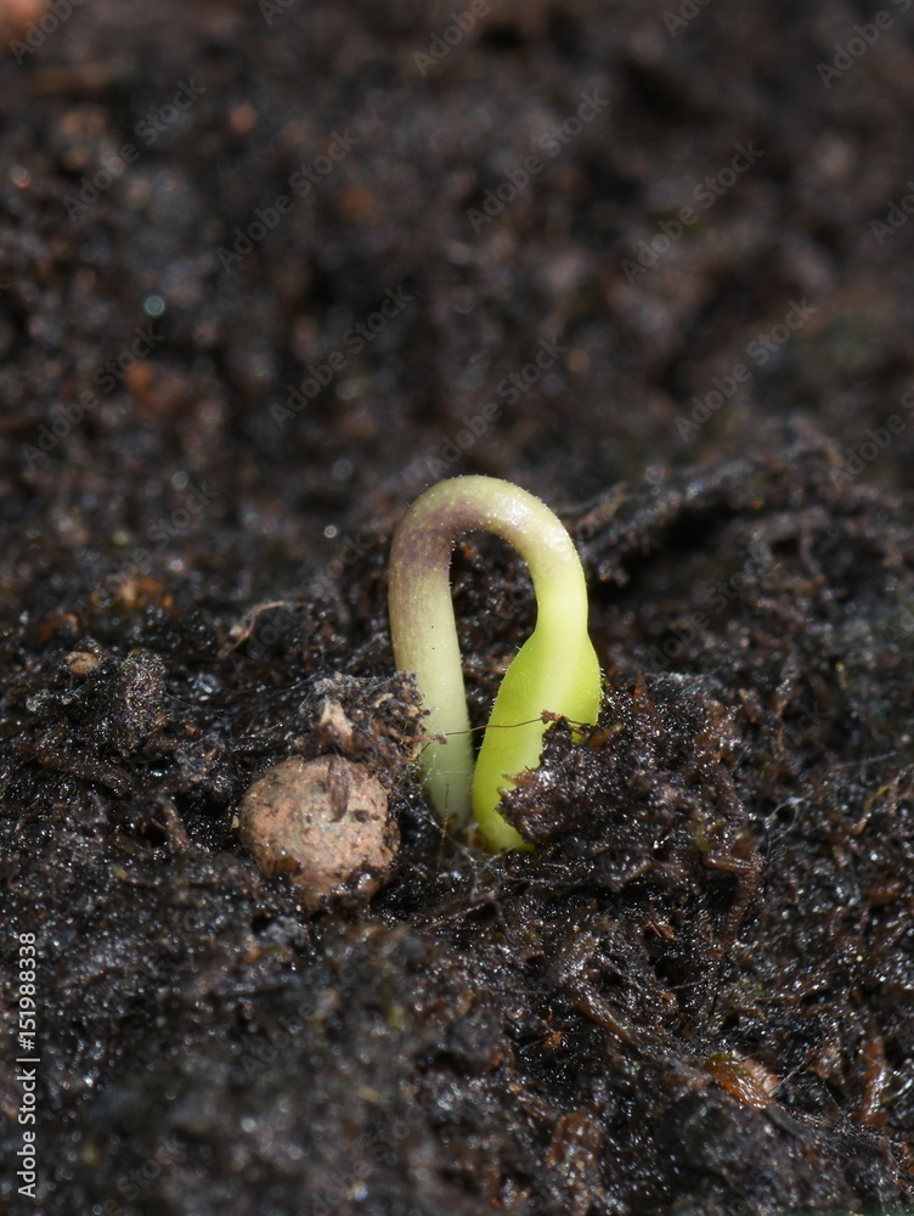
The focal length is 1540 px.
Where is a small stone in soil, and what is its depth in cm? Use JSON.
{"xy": [321, 827], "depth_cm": 3.9}
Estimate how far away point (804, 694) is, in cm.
4.7
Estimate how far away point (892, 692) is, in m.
0.05
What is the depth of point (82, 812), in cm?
4.1
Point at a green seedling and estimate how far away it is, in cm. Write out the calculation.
Location: (528, 674)
Edges: (480, 477), (498, 849)
Apparent span = sqrt((498 - 480)^2 + (849 - 477)^2) = 372 px
Physical span: about 1.0 cm
Depth = focal length * physical span / apparent span = 1540 * 1.0 / 372 = 4.1 cm
